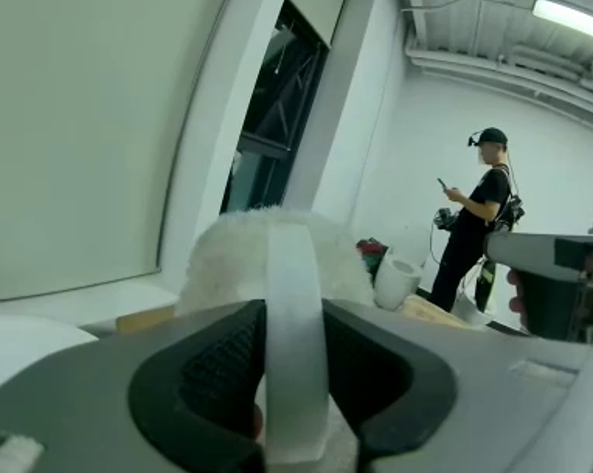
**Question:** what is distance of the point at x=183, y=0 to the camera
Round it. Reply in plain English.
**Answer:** Maybe 0.48 m.

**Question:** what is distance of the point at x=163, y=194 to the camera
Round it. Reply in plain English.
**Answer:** Maybe 0.82 m.

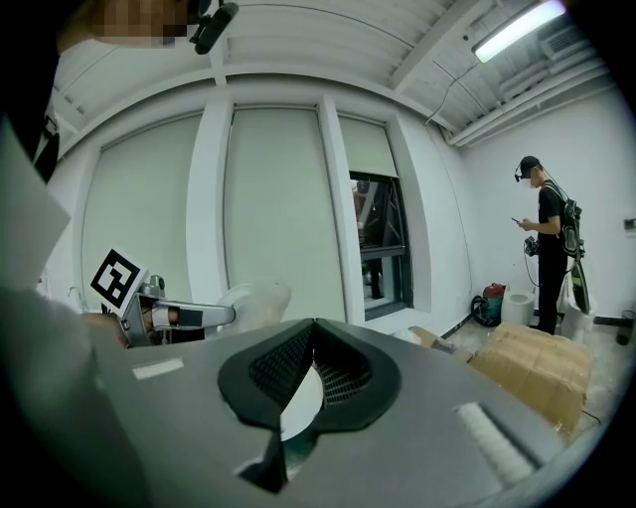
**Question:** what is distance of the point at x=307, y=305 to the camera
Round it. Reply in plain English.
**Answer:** Maybe 1.08 m.

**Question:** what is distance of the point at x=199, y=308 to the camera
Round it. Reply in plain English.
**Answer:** Maybe 0.16 m.

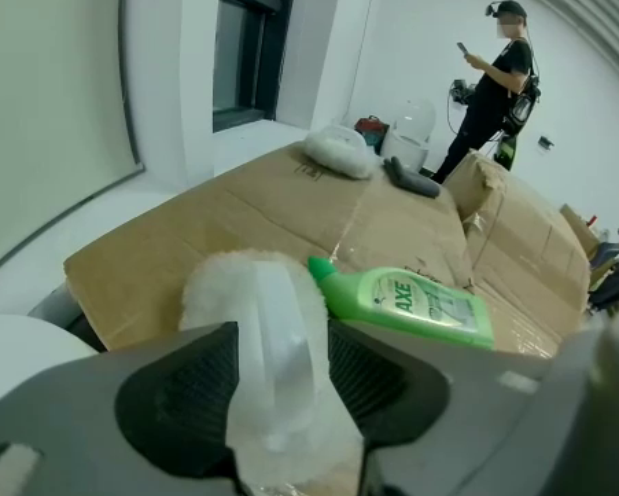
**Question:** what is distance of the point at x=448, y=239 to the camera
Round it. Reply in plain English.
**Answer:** Maybe 0.39 m.

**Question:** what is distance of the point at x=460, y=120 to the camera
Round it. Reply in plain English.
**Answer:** Maybe 1.67 m.

